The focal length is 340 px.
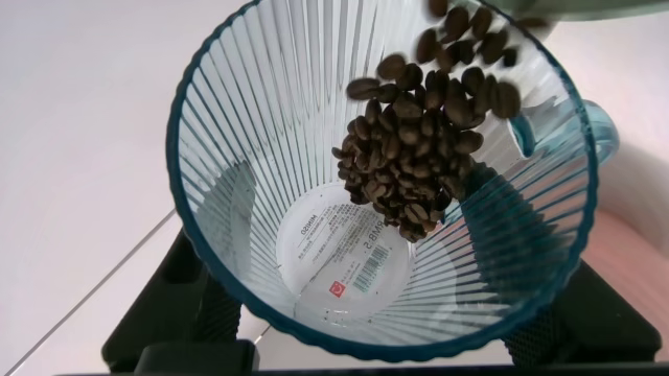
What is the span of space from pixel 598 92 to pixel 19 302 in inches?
17.60

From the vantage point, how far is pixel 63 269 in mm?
292

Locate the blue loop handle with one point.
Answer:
(603, 131)

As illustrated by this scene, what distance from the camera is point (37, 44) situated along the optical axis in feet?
0.81

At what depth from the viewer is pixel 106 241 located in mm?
292

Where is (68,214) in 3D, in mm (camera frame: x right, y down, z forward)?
(-219, 24, 282)

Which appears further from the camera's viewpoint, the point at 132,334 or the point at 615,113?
the point at 615,113

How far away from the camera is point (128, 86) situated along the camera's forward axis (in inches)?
10.04

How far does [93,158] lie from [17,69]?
0.08 meters

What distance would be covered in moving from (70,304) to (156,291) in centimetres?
30.9

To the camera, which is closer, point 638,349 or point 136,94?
point 638,349

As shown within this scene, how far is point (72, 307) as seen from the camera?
11.80 inches

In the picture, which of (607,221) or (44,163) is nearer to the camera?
(607,221)

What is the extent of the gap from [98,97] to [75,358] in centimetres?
24.0

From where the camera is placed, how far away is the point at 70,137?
0.27 meters

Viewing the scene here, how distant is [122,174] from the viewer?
0.28 meters

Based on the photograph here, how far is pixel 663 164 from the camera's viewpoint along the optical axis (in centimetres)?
16.3

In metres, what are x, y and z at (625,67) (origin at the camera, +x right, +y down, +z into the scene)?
(0.126, -0.051, 0.142)

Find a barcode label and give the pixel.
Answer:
(346, 245)
